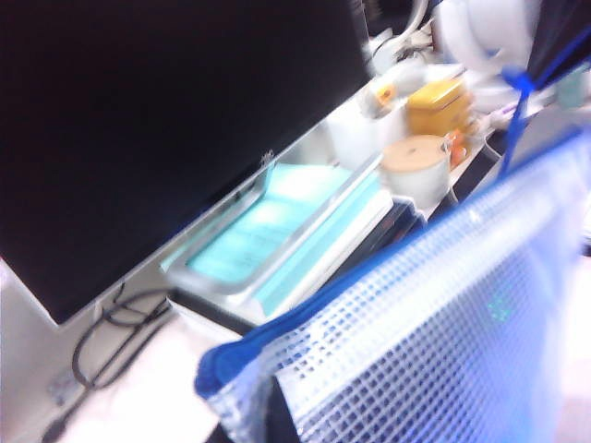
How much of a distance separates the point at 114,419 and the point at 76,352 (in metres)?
0.103

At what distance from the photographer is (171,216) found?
15.63 inches

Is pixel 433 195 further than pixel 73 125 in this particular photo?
Yes

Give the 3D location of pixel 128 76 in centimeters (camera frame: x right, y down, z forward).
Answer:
(-14.4, -12.1, 34.8)

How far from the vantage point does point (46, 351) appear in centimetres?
49.0

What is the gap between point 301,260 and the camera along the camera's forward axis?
463mm

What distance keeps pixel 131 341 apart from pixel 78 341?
63 millimetres

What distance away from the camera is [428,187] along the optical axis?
0.605 meters

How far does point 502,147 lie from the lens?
70.1 centimetres

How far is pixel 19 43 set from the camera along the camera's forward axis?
286 millimetres

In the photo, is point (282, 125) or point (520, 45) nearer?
point (282, 125)

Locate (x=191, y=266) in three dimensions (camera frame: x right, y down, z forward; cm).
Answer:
(-13.3, 5.2, 49.8)

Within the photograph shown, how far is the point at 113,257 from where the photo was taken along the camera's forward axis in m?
0.359

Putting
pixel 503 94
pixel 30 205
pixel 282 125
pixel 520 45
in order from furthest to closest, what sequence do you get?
pixel 503 94 > pixel 520 45 > pixel 282 125 > pixel 30 205

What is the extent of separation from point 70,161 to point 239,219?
0.850 ft

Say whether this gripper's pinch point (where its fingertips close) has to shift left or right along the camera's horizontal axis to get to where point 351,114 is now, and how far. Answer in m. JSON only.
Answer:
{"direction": "right", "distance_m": 0.088}

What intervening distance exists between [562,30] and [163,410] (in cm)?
48.0

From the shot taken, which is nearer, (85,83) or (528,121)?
(85,83)

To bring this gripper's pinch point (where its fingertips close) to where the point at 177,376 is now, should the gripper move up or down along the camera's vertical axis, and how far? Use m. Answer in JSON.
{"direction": "down", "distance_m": 0.142}

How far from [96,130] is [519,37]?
671mm

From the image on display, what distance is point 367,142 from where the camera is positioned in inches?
27.13

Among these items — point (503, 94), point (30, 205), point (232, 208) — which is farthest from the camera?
point (503, 94)

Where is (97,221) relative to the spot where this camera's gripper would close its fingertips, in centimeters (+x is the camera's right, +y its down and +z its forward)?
(-15.9, -3.9, 24.9)

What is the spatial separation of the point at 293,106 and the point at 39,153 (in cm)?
28.6

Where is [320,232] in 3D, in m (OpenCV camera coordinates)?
(0.021, 0.011, 0.493)

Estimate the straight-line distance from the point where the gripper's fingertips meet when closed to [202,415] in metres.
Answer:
0.392

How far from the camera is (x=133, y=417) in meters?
0.462
